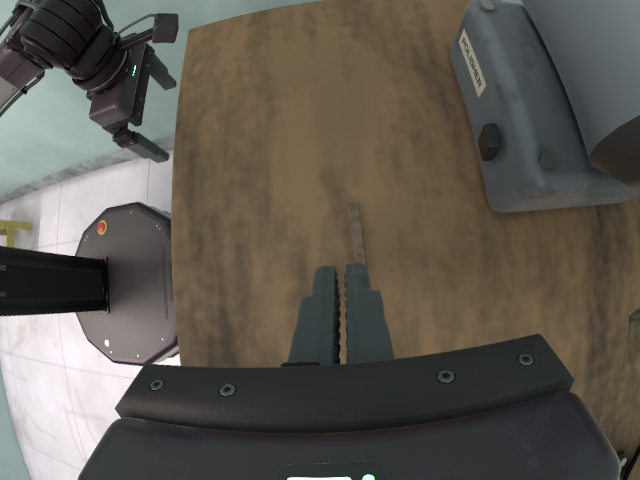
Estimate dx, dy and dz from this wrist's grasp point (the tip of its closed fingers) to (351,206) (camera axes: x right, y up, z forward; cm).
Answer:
(0.9, 4.3, 4.8)

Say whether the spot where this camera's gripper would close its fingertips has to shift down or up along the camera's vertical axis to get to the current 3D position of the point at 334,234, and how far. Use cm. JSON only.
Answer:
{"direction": "up", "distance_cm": 2.5}

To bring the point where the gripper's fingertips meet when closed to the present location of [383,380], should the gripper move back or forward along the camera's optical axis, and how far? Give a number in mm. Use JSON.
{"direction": "back", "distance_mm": 96}

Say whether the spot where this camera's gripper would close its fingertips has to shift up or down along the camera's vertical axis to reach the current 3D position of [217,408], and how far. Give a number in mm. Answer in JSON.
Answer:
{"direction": "down", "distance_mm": 17}

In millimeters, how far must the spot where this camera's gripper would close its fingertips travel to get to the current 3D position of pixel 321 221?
63

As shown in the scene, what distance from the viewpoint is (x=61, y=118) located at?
780 mm

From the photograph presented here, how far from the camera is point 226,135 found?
0.23 meters

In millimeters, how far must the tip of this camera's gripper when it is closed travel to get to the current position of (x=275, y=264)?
66

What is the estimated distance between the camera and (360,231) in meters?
0.21

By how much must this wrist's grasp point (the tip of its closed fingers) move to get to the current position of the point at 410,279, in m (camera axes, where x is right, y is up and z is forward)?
(0.048, -0.005, 0.041)

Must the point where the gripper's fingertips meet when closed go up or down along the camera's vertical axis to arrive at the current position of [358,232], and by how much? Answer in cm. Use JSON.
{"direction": "up", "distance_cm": 2.6}

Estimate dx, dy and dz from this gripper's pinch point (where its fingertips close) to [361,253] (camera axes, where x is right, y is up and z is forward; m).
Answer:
(0.015, 0.012, 0.043)

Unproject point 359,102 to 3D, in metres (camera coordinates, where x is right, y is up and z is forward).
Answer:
(0.029, 0.102, 0.222)

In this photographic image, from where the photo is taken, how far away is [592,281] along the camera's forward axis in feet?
0.61

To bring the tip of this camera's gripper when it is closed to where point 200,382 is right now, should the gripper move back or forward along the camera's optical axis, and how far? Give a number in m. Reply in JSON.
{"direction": "back", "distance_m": 0.091}

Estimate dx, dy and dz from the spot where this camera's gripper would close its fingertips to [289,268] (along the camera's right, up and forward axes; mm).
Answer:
(-32, 2, 50)

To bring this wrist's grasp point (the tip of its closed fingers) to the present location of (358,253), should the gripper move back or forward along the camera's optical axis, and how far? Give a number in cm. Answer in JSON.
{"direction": "forward", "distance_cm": 4.3}

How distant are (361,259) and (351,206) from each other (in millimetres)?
35
